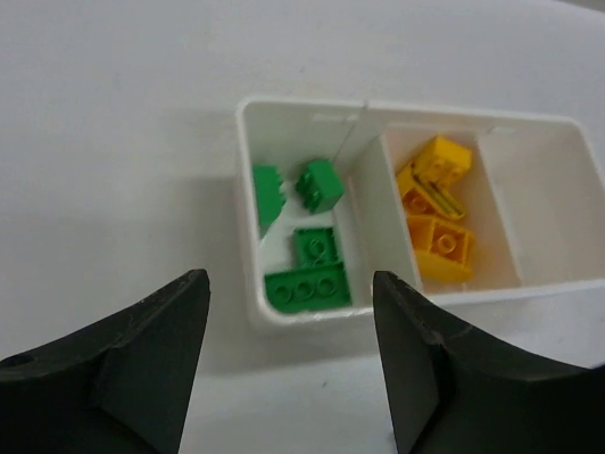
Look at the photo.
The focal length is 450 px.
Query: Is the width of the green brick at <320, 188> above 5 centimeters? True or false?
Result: False.
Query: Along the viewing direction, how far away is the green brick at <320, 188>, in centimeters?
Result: Close to 33.4 centimeters.
